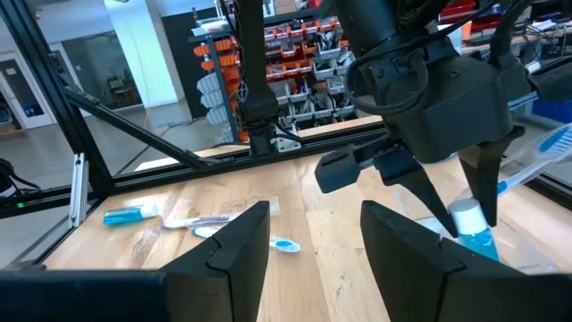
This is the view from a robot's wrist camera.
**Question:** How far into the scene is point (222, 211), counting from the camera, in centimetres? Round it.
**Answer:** About 48 cm

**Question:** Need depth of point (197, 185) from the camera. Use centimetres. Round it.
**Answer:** About 59 cm

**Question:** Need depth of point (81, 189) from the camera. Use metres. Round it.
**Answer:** About 0.56 m

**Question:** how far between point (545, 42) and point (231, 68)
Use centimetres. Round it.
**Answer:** About 253 cm

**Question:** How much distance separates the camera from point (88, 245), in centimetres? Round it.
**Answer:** About 46 cm

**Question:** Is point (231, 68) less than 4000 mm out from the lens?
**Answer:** Yes

